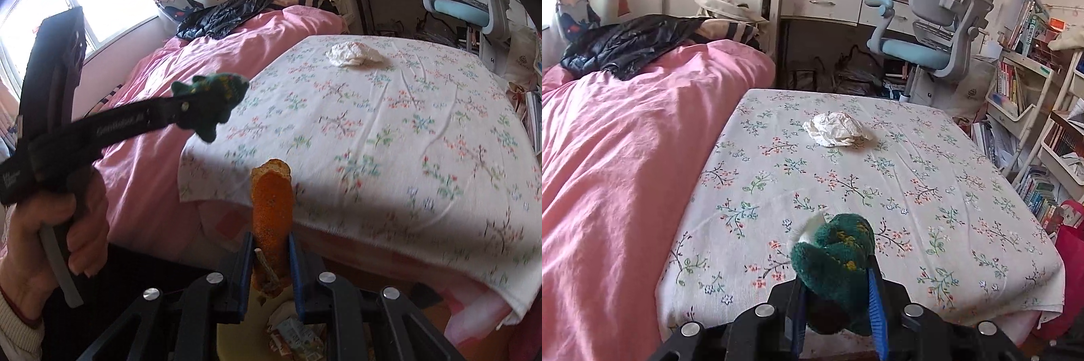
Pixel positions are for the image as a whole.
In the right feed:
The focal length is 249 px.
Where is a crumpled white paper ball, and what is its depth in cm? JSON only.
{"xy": [834, 129], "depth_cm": 36.3}
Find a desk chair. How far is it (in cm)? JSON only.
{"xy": [933, 40], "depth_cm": 77.7}
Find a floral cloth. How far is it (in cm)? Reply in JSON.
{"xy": [918, 189], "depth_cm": 32.9}
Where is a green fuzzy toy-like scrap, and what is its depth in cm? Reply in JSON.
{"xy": [834, 257], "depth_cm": 10.3}
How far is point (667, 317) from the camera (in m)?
0.156
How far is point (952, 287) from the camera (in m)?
0.215
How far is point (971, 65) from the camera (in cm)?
89.5
